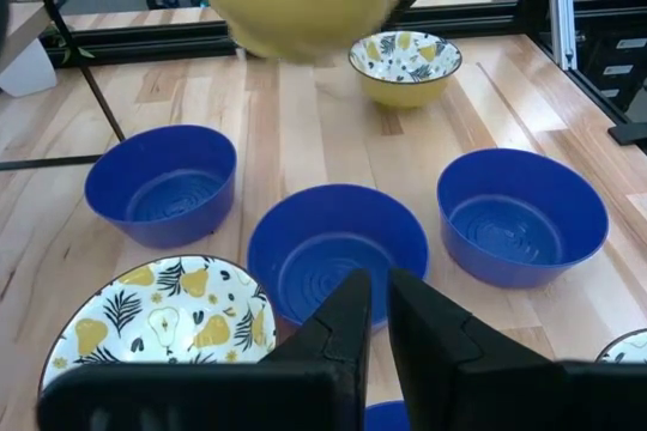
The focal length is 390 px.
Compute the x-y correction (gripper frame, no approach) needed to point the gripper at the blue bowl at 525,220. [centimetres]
Move 14.7 cm to the right and 6.2 cm down.
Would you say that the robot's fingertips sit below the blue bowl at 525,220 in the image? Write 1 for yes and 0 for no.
1.
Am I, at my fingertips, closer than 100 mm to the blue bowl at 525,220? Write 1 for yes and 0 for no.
0
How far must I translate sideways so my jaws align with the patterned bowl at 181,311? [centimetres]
Close to 12.3 cm to the left.
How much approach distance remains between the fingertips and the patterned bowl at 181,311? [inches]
Close to 5.1 in.
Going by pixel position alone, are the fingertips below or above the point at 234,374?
The fingertips appear above the point at 234,374 in the image.
